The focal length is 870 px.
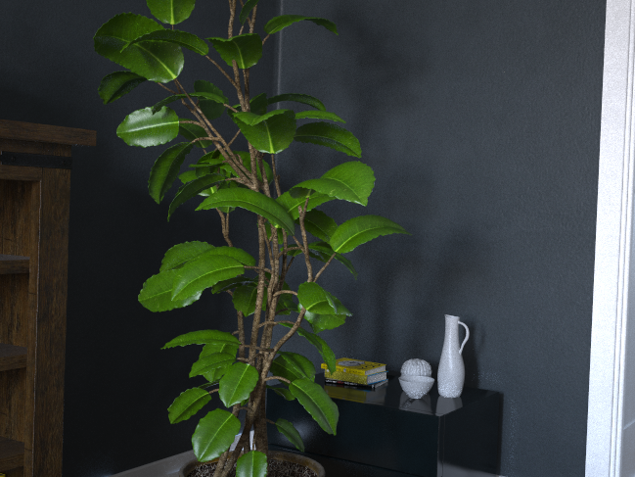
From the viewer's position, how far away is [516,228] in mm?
2980

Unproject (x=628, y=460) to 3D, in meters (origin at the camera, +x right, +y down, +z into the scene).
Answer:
(1.16, 0.83, 3.17)

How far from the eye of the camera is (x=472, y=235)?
308 cm

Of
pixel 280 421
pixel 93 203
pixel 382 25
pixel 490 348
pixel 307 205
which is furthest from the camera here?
pixel 382 25

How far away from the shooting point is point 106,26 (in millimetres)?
2115

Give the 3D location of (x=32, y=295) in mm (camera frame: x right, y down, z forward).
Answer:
(-691, 138, 2176)

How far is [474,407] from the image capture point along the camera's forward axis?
9.10ft

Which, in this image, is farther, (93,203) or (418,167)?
(418,167)

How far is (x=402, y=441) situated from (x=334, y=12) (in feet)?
5.57

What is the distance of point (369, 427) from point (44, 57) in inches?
58.8

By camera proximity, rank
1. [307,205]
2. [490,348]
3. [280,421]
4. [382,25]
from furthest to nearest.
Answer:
[382,25]
[490,348]
[280,421]
[307,205]

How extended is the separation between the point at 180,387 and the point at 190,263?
118cm

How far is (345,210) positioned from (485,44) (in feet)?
2.73

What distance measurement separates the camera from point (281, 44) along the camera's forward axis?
3555mm

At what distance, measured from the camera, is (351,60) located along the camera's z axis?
3.36 meters

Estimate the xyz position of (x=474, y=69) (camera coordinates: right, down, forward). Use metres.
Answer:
(0.56, -0.61, 3.06)

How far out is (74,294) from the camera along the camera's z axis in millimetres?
2794

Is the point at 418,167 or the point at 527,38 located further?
the point at 418,167

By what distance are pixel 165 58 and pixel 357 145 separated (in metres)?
0.55

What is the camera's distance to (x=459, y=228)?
3.10m

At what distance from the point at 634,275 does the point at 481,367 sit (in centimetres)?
68

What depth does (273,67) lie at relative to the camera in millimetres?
3545

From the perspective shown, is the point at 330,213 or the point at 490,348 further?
the point at 330,213
